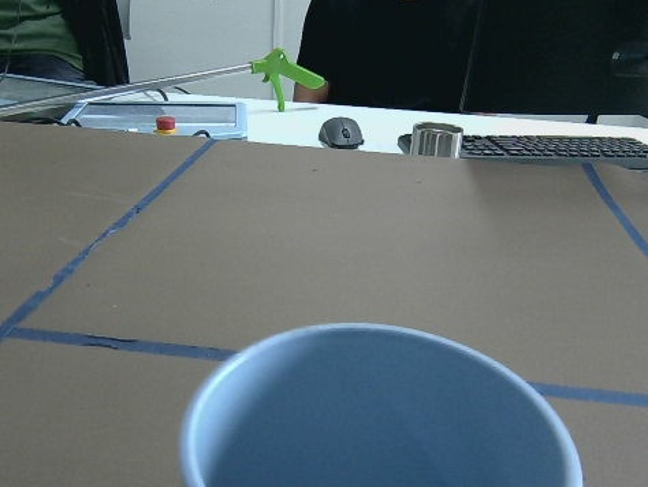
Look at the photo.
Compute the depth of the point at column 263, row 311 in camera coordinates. approximately 37.4 cm
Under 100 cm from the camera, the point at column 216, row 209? yes
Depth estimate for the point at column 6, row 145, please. approximately 65.2 cm
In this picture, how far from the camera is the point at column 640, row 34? approximately 72.5 cm
